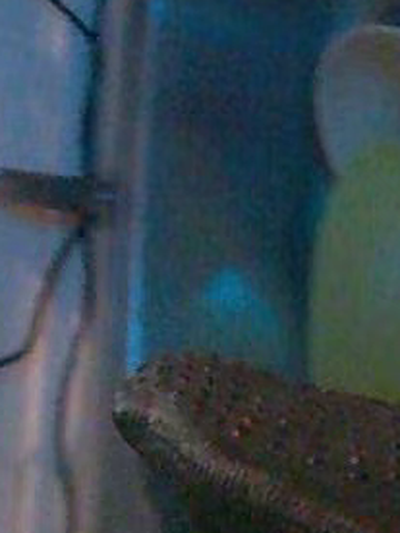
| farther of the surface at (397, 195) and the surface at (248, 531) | surface at (397, 195) |
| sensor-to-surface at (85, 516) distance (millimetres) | 562 |
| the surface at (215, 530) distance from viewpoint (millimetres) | 81 |
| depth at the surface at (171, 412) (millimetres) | 88 |
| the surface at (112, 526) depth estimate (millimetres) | 523 |
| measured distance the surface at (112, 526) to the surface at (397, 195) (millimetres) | 277 |
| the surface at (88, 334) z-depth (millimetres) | 587 |
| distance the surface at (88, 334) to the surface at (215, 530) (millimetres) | 514 |
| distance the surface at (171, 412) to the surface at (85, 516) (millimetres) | 505 |
